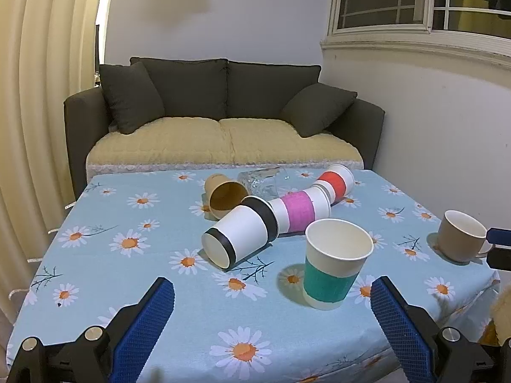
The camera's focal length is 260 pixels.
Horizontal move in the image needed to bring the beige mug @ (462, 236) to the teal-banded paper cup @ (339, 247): left.
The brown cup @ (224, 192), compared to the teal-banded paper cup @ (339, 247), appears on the left side in the image.
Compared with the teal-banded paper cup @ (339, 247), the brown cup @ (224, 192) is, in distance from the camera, farther.
